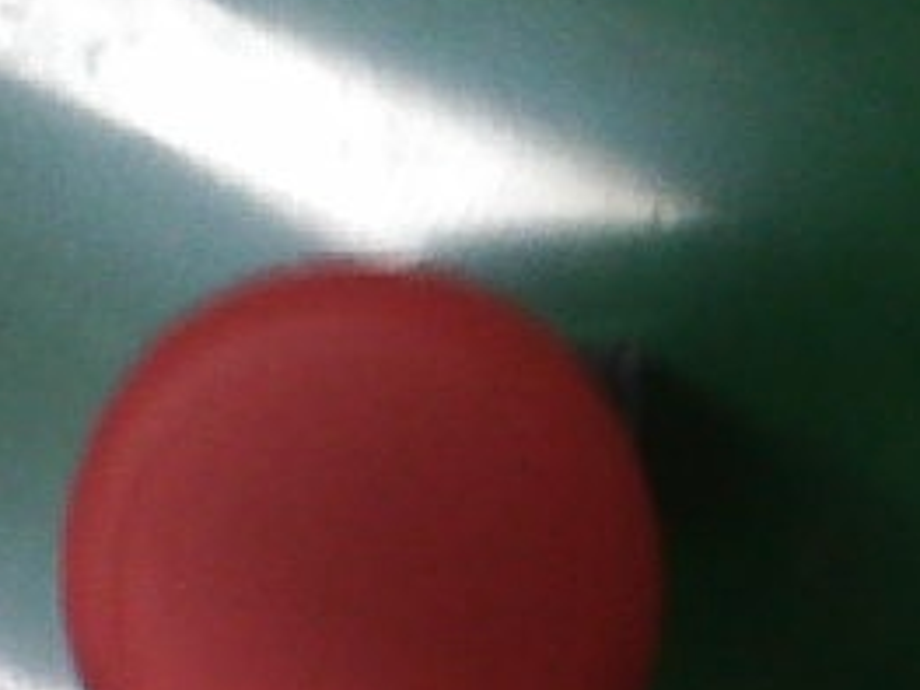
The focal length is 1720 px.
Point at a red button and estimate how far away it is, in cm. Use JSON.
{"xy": [362, 562], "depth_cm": 9.5}
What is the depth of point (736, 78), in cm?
17.4
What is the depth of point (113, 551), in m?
0.098
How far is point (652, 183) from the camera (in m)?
0.176
